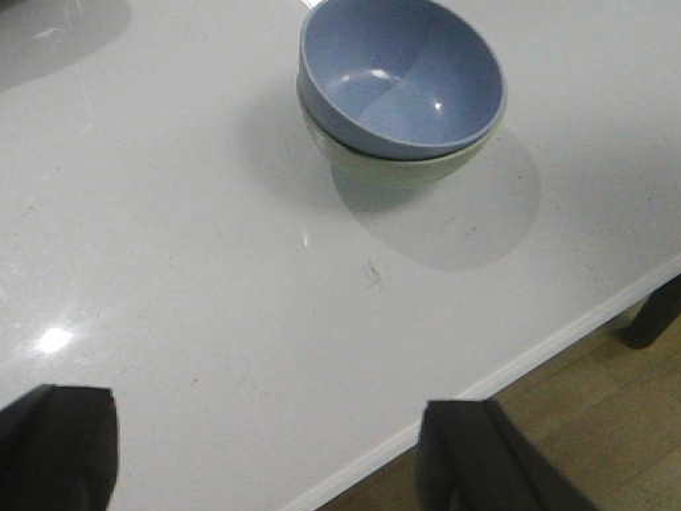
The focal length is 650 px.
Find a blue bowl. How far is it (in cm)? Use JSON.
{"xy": [400, 80], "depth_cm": 46.4}
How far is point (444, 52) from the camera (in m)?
0.45
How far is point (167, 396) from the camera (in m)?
0.38
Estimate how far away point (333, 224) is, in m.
0.43
